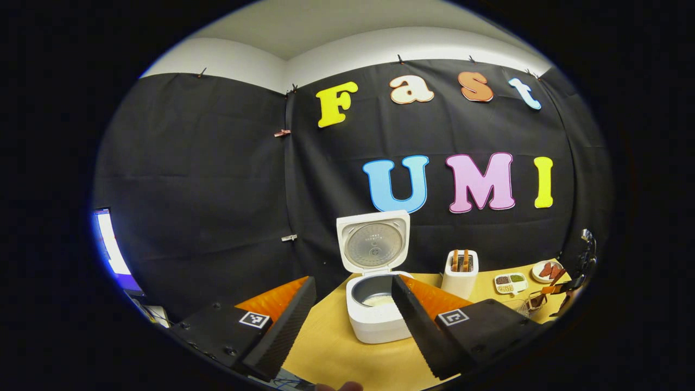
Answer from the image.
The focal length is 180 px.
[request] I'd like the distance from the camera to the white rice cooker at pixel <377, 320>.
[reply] I'd estimate 301mm.
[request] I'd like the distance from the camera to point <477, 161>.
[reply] I'd estimate 645mm.
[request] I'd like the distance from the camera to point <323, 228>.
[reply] I'd estimate 1035mm.
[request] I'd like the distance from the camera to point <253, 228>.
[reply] I'd estimate 811mm.
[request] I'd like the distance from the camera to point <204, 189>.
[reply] I'd estimate 588mm.
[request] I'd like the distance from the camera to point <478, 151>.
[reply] I'd estimate 634mm.
